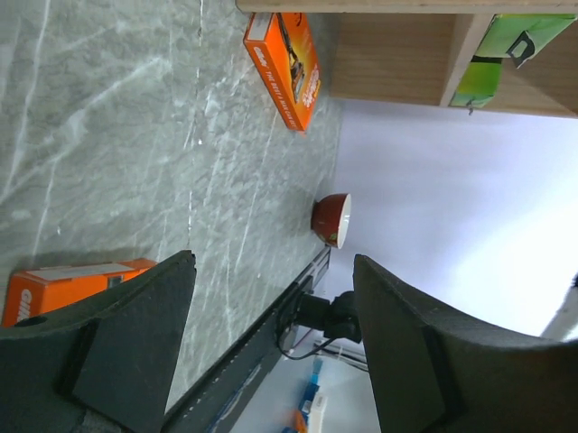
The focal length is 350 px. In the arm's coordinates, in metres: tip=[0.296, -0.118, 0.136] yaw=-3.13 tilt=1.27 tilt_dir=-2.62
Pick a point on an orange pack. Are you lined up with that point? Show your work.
Orange pack: pixel (277, 40)
Going straight down, the gripper lands at: (54, 217)
Offset right in the image: about 0.254 m
Offset up in the image: about 0.105 m
Image right, in the arm's axes = (cos(yaw), sin(yaw)) = (cos(-3.13), sin(-3.13)) = (-1.000, -0.012)
Image up, in the arm's axes = (-sin(yaw), cos(yaw)) = (0.012, -1.000)
Move = offset right * image right + offset up * image up = 0.254 * (-1.000, -0.012) + 0.105 * (0.012, -1.000) = (-0.253, -0.108) m
New position = tip + move = (0.296, -0.118) + (-0.253, -0.108) = (0.043, -0.226) m
Distance to move = sqrt((-0.253)^2 + (-0.108)^2) = 0.275 m
Lined up (within 0.02 m)? 0.275 >= 0.02, so no
